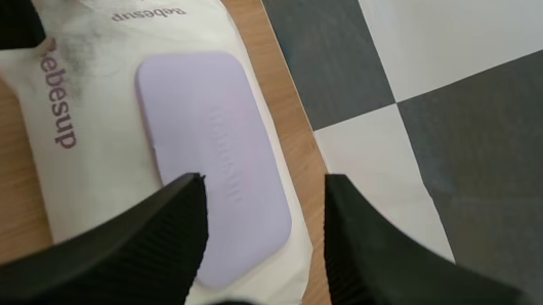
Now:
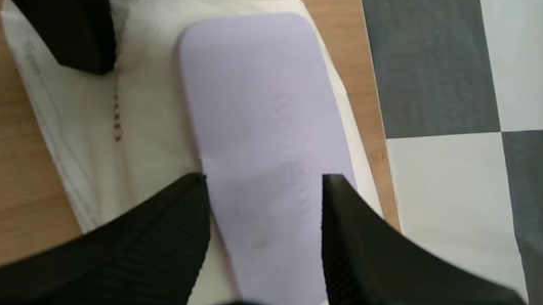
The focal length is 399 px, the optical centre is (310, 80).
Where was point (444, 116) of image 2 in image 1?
[352, 101]
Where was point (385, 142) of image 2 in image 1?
[313, 134]
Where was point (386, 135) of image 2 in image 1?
[313, 128]
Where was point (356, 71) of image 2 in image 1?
[274, 79]
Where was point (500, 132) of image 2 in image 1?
[395, 103]
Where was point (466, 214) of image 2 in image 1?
[386, 177]
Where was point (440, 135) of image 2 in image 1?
[353, 117]
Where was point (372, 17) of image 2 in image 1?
[280, 32]
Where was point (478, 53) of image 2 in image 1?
[366, 44]
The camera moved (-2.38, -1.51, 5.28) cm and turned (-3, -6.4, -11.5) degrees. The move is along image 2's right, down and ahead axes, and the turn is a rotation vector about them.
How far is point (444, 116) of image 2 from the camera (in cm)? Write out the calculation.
In image 1: (352, 101)
Lens distortion: small
Without the rotation = (352, 101) rotated by (3, 6.4, 11.5) degrees = (394, 93)
Disparity in x = 394 − 444 = -50 px
Pixels from centre = 394 − 310 = 84 px
Depth = (focal length × move right − pixels from centre × move ahead) / disparity = (399 × (-2.38) − 84 × 5.28) / (-50) = (-949.62 − 443.52) / (-50) = -1393.14 / (-50) = 27.9 cm
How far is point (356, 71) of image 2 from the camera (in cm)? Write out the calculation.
In image 1: (274, 79)
Lens distortion: small
Without the rotation = (274, 79) rotated by (3, 6.4, 11.5) degrees = (321, 56)
Disparity in x = 321 − 356 = -35 px
Pixels from centre = 321 − 310 = 11 px
Depth = (focal length × move right − pixels from centre × move ahead) / disparity = (399 × (-2.38) − 11 × 5.28) / (-35) = (-949.62 − 58.08) / (-35) = -1007.7 / (-35) = 28.8 cm
